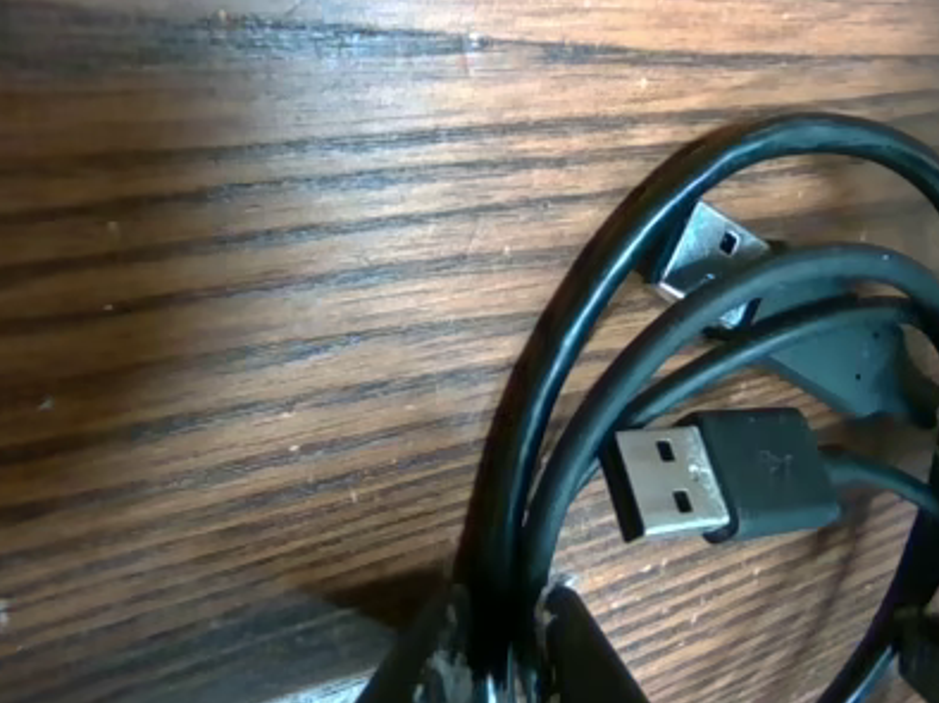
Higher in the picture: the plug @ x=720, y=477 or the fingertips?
The plug @ x=720, y=477
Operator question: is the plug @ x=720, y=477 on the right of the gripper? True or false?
True
